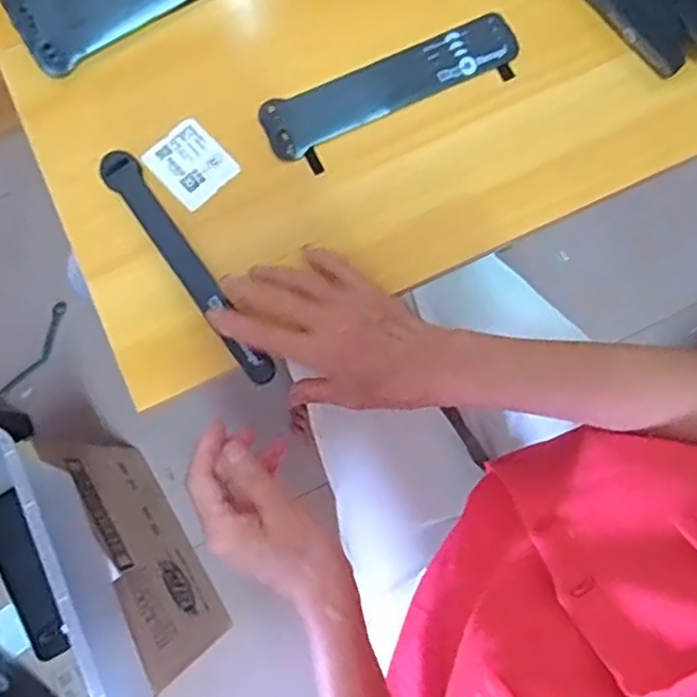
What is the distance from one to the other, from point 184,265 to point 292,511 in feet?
0.636

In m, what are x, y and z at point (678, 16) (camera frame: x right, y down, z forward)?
(0.243, -0.245, 0.474)

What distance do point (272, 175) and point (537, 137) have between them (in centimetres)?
20.2

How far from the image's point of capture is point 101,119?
513 mm

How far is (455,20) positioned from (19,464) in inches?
19.10

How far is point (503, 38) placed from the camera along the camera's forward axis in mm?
501

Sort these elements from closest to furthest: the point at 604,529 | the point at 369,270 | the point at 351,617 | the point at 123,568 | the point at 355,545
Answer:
the point at 604,529 → the point at 351,617 → the point at 369,270 → the point at 355,545 → the point at 123,568

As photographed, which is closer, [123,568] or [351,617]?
[351,617]

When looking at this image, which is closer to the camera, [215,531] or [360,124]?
[215,531]

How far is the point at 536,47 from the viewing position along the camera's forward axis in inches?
19.80

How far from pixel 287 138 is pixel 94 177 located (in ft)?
0.470

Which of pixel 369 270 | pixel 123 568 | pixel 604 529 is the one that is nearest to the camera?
pixel 604 529

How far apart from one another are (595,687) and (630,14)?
45.9 centimetres

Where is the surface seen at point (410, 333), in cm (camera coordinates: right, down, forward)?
(4.1, -1.0, 42.8)

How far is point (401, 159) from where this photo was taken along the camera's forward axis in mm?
499

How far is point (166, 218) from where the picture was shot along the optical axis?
493 millimetres

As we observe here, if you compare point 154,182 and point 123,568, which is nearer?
point 154,182

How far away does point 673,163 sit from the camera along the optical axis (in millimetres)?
502

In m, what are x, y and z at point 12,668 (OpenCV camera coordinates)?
(-0.305, 0.292, 0.646)

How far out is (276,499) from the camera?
1.332 feet

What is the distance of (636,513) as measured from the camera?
313mm

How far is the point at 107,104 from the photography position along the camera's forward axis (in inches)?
20.26

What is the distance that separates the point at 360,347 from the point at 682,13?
1.134 ft
